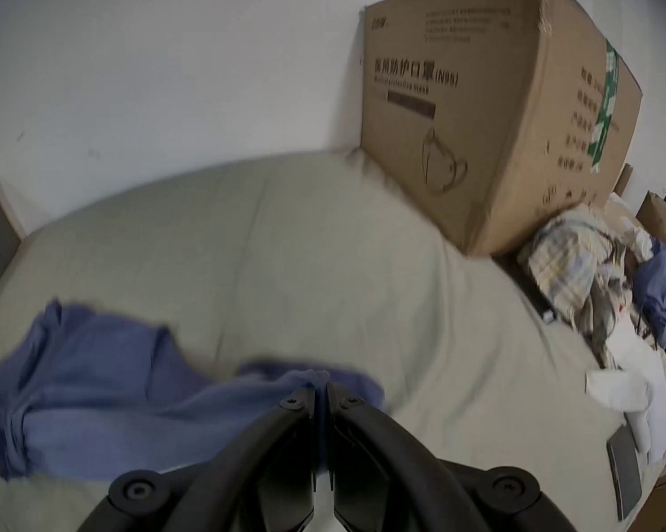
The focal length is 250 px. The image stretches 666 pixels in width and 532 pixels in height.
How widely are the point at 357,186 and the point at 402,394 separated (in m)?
0.47

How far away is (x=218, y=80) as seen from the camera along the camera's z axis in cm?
55.4

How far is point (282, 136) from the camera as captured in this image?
73.3 centimetres

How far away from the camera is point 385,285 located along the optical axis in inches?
13.96

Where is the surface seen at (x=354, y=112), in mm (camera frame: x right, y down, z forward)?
(74, -499, 734)

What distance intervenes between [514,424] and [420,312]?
188mm

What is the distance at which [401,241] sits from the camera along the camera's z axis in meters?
0.43

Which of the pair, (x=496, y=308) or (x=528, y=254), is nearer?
(x=496, y=308)

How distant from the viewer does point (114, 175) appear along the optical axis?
0.61 meters

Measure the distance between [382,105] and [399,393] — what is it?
0.65 m

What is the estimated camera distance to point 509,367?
0.835 feet

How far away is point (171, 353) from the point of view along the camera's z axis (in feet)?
0.83

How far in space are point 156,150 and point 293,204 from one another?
541mm

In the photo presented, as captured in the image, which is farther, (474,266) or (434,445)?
(474,266)

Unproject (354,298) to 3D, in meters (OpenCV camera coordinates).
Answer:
(0.029, 0.043, 0.336)

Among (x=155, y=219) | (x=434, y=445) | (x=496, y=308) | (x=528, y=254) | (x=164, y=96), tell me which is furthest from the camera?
(x=164, y=96)

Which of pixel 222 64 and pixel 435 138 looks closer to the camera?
pixel 435 138

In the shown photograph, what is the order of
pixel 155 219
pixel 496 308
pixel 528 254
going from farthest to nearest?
pixel 155 219 > pixel 528 254 > pixel 496 308

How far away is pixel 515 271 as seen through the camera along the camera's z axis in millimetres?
383

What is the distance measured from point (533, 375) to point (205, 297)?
461 mm

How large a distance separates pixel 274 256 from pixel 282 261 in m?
0.02

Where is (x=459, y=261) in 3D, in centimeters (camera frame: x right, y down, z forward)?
(21.4, -0.9, 39.8)

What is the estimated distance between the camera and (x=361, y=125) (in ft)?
2.49
